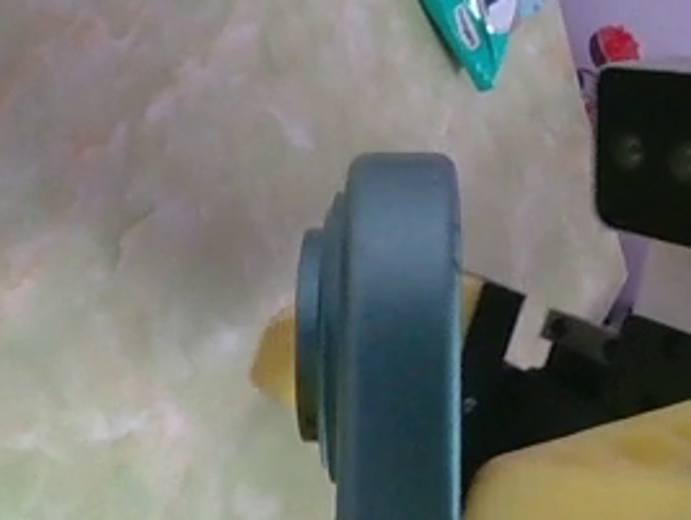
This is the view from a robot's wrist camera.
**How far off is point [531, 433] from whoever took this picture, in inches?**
10.1 inches.

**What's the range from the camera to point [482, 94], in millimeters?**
534 millimeters.

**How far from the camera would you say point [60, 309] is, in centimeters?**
28.5 centimeters.

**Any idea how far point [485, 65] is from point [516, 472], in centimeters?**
36.7 centimeters.

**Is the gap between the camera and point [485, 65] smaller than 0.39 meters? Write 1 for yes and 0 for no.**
0

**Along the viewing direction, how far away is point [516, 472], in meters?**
0.159 meters.

